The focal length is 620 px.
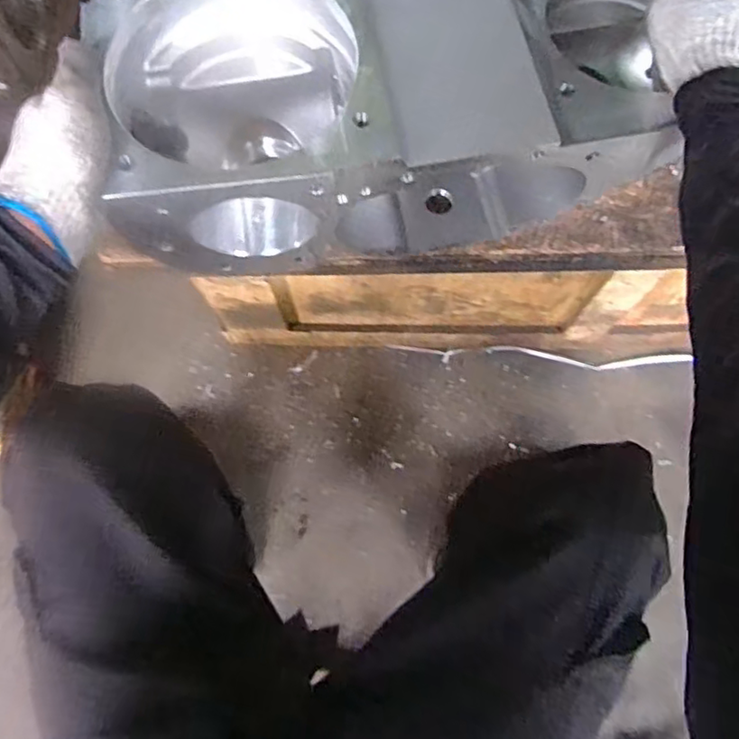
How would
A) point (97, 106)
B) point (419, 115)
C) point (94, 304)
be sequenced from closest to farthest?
point (97, 106) → point (419, 115) → point (94, 304)

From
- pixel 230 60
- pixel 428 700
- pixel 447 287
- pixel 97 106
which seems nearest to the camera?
pixel 97 106

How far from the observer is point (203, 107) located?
46.7cm

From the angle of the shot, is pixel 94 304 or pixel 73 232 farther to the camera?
pixel 94 304

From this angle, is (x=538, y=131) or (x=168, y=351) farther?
(x=168, y=351)

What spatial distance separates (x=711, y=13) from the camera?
34.9cm

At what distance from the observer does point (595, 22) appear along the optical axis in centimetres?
46.1

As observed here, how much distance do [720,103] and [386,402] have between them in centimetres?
68.6

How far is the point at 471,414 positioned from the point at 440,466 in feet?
0.29

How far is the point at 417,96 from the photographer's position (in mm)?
375

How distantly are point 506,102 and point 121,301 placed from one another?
0.82 metres

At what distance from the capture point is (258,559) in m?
0.91

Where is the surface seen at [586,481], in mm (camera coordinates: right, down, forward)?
(165, 81, 489)

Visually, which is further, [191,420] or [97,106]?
[191,420]

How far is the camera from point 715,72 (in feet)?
1.11

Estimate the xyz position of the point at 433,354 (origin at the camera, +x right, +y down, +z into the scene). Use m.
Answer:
(0.100, -0.030, 0.972)

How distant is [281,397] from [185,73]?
0.59 metres

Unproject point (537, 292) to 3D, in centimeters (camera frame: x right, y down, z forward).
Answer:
(21.9, -10.4, 80.2)

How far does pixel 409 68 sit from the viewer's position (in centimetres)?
37.6

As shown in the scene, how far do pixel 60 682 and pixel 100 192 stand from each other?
15.91 inches

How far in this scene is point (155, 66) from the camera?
0.42m

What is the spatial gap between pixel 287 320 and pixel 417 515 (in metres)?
0.33

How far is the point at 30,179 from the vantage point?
0.31m
